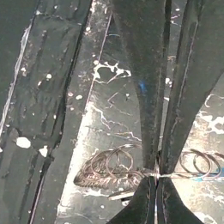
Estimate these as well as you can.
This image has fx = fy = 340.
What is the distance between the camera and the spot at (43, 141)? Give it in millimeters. 449 millimeters
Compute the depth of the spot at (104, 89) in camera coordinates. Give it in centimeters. 44 centimeters
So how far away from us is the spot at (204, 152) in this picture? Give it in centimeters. 42 centimeters
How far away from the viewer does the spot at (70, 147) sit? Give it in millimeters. 445 millimeters
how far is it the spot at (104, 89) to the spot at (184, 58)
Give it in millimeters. 336 millimeters
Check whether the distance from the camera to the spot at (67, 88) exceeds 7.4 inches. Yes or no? yes
